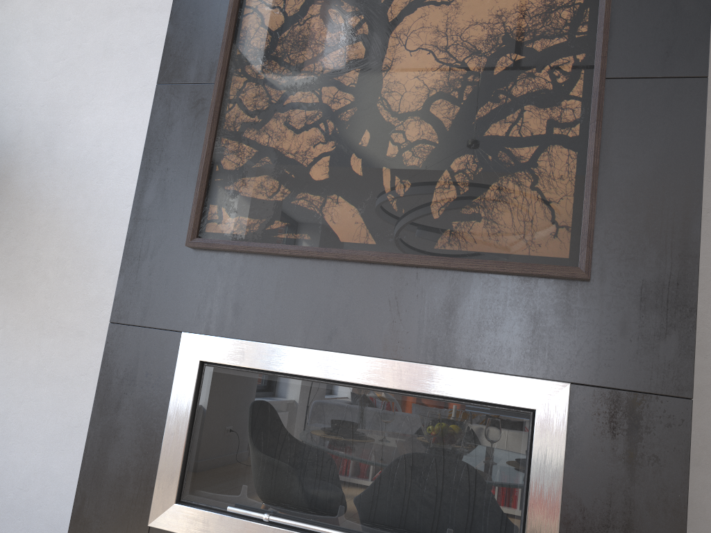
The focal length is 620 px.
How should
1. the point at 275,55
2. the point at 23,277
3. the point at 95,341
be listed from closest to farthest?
the point at 275,55, the point at 95,341, the point at 23,277

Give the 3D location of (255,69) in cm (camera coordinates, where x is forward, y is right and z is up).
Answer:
(177, -29, 57)

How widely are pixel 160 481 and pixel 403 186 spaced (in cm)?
100

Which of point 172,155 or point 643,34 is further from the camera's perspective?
point 172,155

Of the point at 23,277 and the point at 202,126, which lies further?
the point at 23,277

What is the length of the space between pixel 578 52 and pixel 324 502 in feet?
4.13

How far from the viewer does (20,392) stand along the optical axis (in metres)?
2.20

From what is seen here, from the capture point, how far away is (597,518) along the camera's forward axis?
4.31ft

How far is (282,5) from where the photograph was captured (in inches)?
70.1

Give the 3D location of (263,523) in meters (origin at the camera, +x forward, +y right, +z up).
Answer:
(1.52, -0.23, -0.64)

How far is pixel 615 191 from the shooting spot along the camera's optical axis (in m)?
1.43

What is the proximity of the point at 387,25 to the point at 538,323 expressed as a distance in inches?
35.1

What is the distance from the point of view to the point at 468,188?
4.98 feet

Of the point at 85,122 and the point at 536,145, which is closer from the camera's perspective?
the point at 536,145

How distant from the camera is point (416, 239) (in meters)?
1.53

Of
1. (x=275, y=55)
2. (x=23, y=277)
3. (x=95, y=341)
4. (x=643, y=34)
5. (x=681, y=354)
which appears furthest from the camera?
(x=23, y=277)

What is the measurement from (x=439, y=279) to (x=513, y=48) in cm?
61

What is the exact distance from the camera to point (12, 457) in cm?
216

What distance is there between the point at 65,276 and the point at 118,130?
57cm

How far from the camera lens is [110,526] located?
5.39ft

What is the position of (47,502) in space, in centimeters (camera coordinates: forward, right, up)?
(208, -104, -80)

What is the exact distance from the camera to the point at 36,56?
8.17 feet

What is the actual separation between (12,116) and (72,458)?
1372mm
